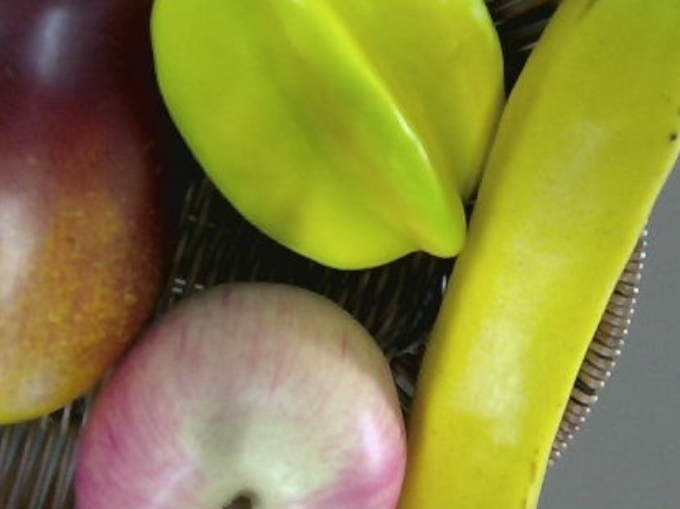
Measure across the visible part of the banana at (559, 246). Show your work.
True size ≈ 3.5 cm
Edge pixels: (473, 213), (622, 270)
Size in the image = √((622 - 473)² + (270 - 213)²) = 160 px
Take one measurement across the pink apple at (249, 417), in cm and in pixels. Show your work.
True size ≈ 7.3 cm
Edge pixels: (89, 417), (400, 417)
Size in the image = 400 - 89 = 311 px
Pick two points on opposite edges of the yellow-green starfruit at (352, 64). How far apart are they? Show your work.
True size ≈ 7.6 cm
Edge pixels: (162, 91), (498, 45)
Size in the image = √((498 - 162)² + (91 - 45)²) = 339 px
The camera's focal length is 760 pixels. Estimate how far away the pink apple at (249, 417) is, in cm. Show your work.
Distance from the camera = focal length × true size / size in the image = 760 × 7.3 / 311 = 17.8 cm
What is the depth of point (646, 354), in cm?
26.7
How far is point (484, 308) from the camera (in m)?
0.177
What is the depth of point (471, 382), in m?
0.183
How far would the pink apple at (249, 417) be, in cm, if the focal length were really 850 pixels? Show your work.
Distance from the camera = focal length × true size / size in the image = 850 × 7.3 / 311 = 20.0 cm
